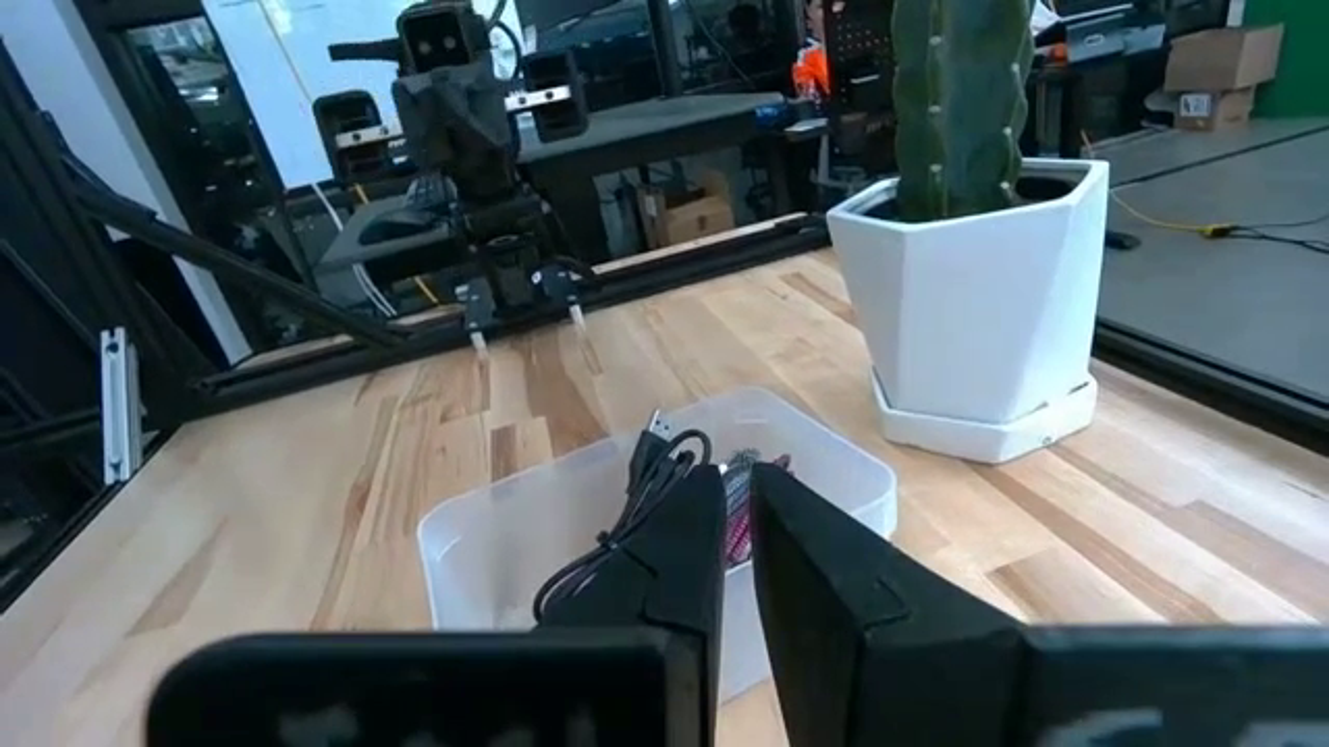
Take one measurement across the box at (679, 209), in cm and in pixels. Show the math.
Actual size ≈ 44.8 cm
Edges: (643, 218), (728, 198)
Size in the image = √((728 − 643)² + (218 − 198)²) = 87 px
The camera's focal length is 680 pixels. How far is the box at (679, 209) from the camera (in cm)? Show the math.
Distance from the camera = focal length × actual size / size in the image = 680 × 44.8 / 87 = 350.2 cm
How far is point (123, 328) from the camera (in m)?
0.645
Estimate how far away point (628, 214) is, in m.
3.487
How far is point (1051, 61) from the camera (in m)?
2.664
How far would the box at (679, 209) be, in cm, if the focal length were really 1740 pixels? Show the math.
Distance from the camera = focal length × actual size / size in the image = 1740 × 44.8 / 87 = 896.0 cm
